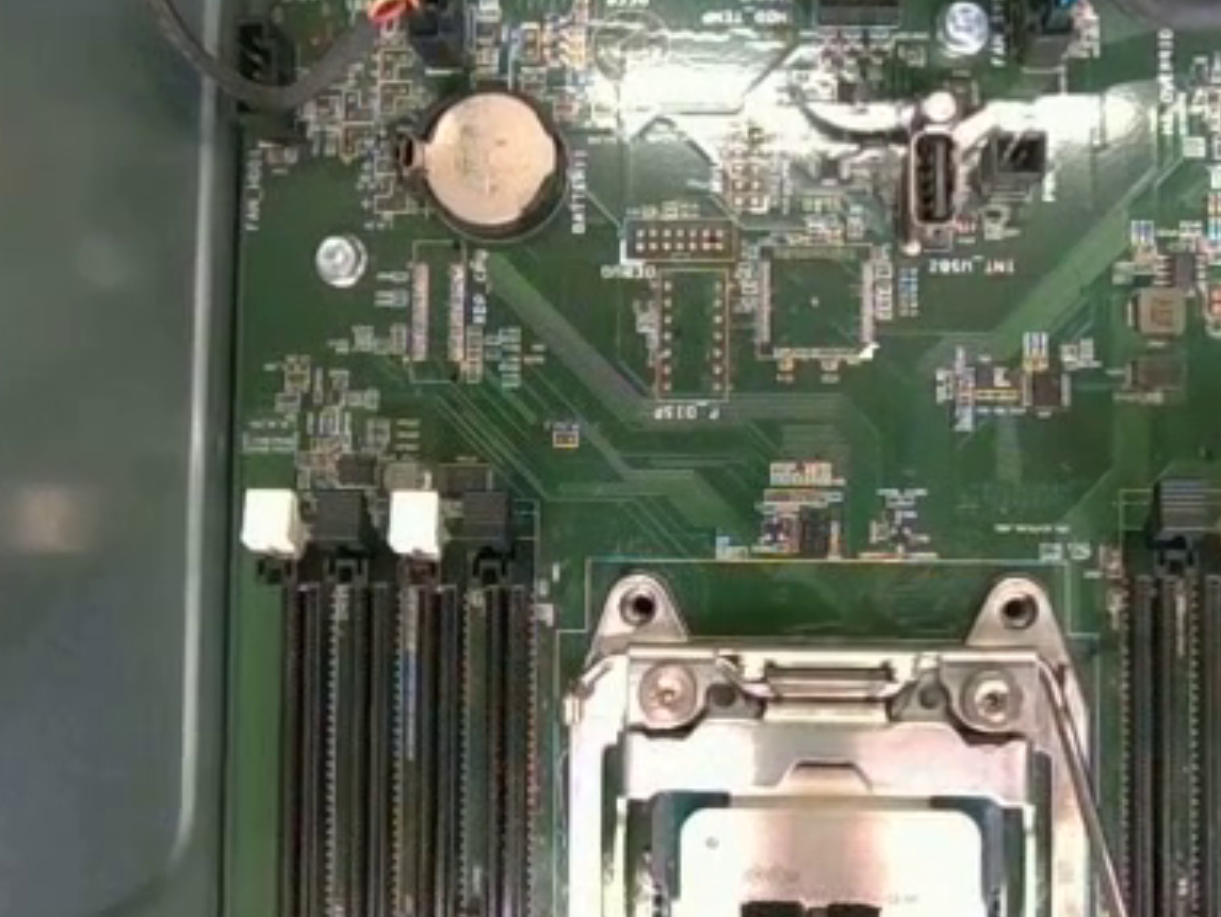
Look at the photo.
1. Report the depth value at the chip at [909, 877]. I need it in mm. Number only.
177
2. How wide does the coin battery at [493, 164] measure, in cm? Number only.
2.0
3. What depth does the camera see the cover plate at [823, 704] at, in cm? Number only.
18.1
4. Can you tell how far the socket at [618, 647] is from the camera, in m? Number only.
0.187
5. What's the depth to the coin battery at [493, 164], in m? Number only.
0.187
